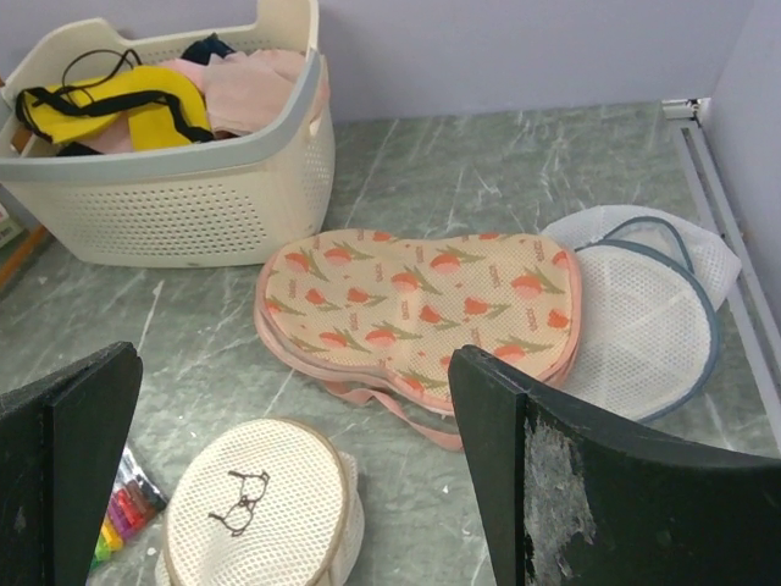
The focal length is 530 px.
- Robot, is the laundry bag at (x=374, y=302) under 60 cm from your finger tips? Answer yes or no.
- yes
